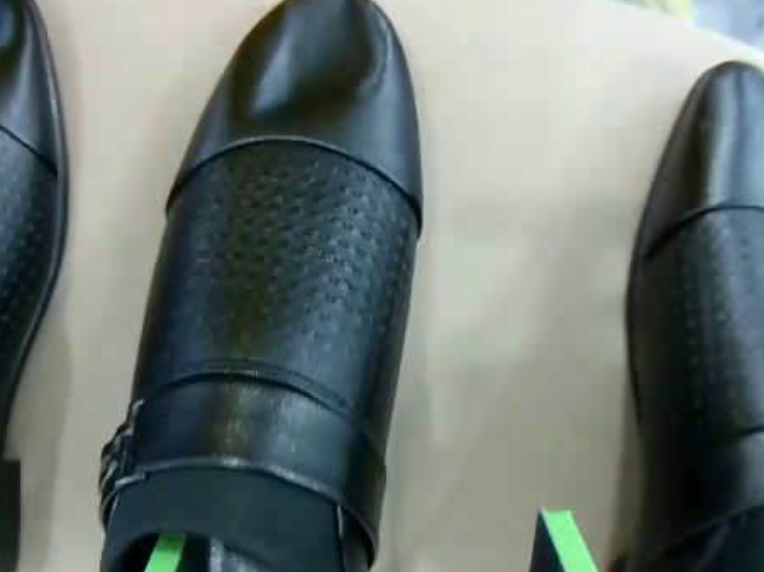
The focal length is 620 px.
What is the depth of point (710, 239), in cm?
17.0
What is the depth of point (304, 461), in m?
0.136
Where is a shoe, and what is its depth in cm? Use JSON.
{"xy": [248, 449], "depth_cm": 13.3}
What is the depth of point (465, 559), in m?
0.222
